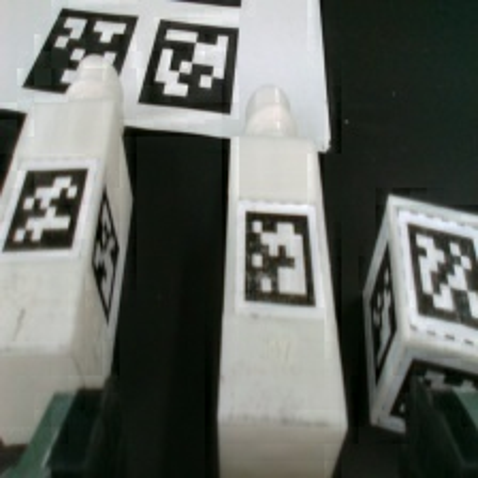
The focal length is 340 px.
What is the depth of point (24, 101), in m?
0.173
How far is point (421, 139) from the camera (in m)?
0.171
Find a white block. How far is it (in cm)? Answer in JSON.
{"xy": [421, 293], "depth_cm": 9.5}
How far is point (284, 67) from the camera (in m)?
0.192
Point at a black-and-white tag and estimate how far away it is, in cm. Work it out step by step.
Pixel: (190, 65)
Endpoints: (150, 62), (232, 71)
Size in the image = sqrt((232 - 150)^2 + (71 - 62)^2) = 82 px
True size ≈ 4.6 cm
Distance from the camera = focal length * true size / size in the image = 340 * 4.6 / 82 = 19.1 cm
